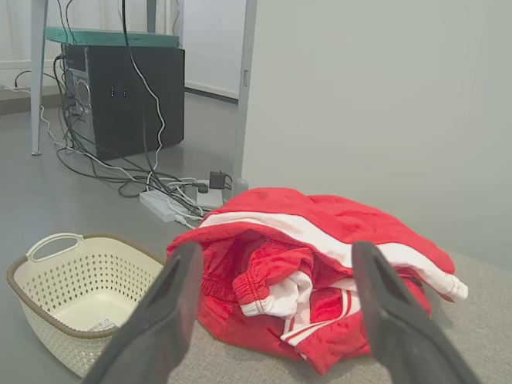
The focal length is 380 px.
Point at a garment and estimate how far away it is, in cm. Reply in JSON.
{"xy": [307, 274], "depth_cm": 30.4}
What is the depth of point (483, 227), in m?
0.750
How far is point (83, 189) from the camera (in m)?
1.388
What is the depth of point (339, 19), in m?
0.742
